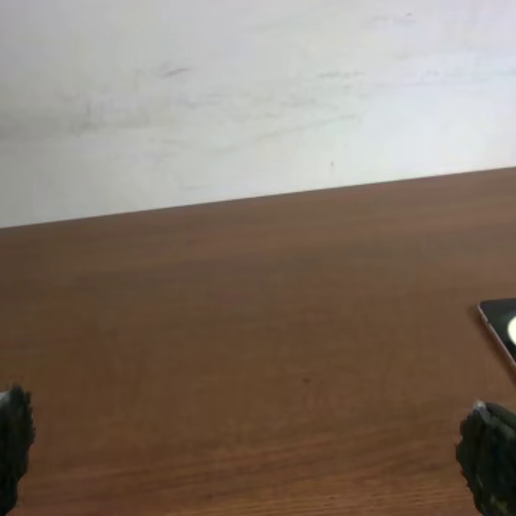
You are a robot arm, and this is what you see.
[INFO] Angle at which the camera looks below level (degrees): 30 deg
